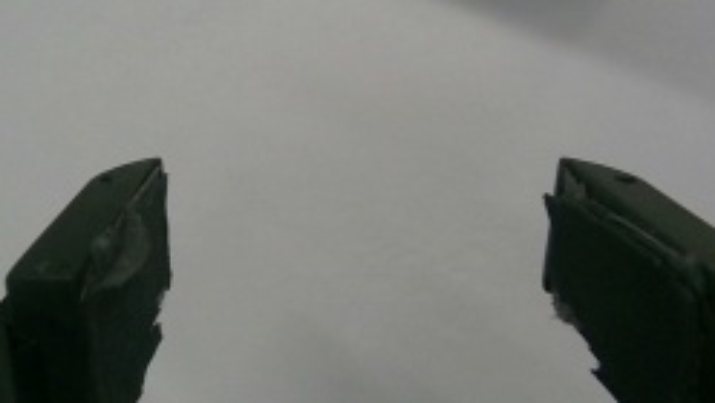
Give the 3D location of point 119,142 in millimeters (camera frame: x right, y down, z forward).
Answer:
(-79, -19, 200)

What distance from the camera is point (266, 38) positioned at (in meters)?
0.224

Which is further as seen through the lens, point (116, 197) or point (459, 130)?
point (459, 130)

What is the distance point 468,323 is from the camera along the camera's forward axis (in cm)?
16.9

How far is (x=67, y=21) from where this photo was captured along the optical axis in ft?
0.754

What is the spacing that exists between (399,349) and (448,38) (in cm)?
11.3

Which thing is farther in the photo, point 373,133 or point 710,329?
point 373,133

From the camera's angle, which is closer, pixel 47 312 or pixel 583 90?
pixel 47 312

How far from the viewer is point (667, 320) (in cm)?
7.6

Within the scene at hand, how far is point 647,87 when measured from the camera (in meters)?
0.212

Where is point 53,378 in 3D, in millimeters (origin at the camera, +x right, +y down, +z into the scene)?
(-34, 20, 69)

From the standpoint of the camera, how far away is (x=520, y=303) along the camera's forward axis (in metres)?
0.173

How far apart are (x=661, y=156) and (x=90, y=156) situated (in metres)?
0.179

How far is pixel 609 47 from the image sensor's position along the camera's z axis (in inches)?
8.69

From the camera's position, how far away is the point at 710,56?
0.219 meters

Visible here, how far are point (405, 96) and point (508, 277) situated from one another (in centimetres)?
6.9

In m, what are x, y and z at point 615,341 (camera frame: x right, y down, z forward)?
(0.034, 0.018, 0.087)

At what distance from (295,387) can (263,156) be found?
0.237 feet

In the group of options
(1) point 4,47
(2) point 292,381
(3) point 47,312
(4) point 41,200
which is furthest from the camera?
(1) point 4,47

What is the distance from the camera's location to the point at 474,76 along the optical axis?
21.3 cm

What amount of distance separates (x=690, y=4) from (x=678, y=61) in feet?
0.101

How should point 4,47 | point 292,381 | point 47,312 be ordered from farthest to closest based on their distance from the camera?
point 4,47 > point 292,381 > point 47,312
